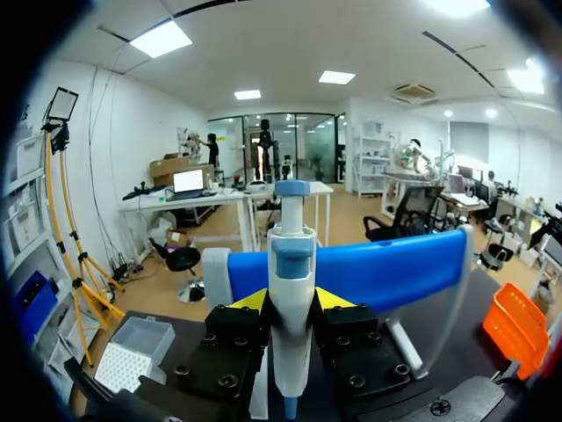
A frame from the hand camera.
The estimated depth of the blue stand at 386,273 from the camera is 144 mm.
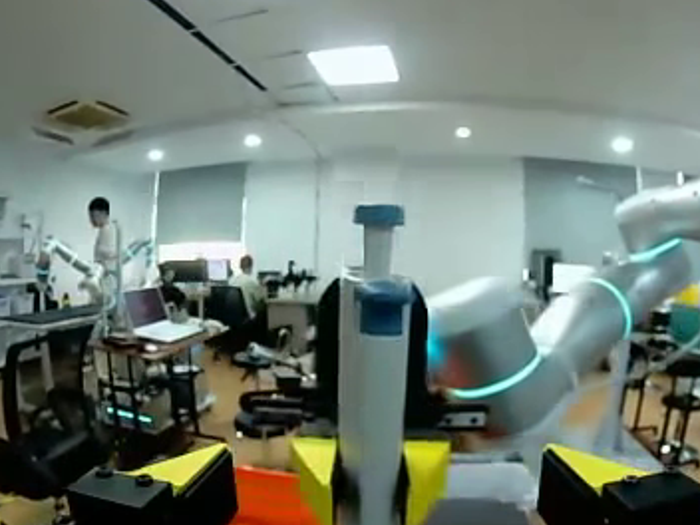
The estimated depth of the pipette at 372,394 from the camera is 137 mm.
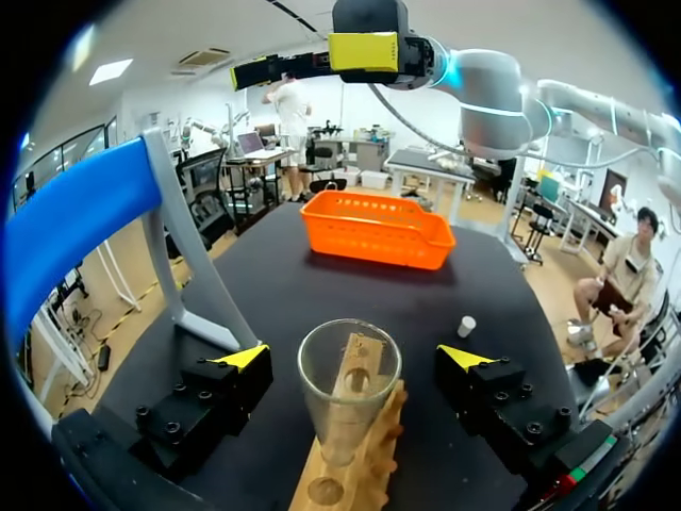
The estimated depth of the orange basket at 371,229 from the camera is 389 mm.
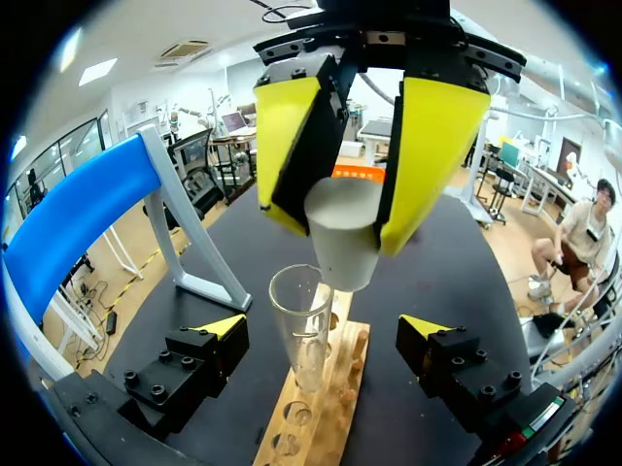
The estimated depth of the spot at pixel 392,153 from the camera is 64 mm.
